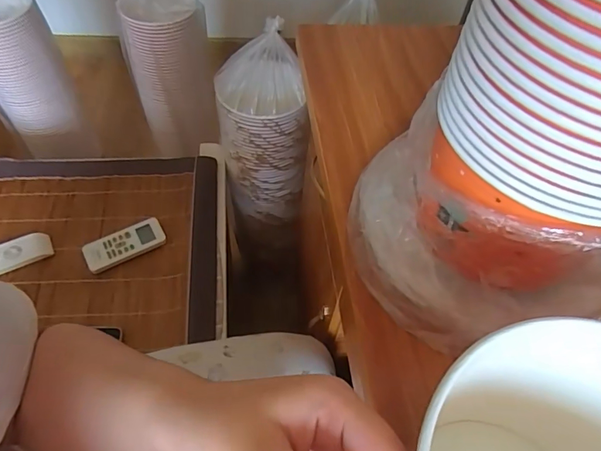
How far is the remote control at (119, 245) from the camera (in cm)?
74.5
